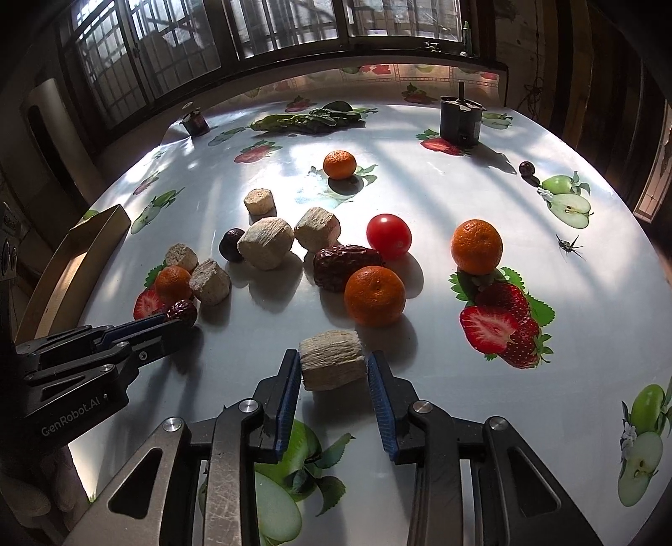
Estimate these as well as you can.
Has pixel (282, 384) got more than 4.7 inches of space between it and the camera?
No
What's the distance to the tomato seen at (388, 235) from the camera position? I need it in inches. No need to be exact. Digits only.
6
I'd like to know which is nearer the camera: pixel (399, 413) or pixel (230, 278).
pixel (399, 413)
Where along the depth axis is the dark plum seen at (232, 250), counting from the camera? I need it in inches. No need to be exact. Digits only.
7
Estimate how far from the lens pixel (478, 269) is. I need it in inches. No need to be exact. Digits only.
6
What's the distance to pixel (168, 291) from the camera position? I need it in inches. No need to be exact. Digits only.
6
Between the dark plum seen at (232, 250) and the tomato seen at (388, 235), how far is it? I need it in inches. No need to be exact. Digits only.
4
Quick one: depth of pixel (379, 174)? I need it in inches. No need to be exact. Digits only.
9
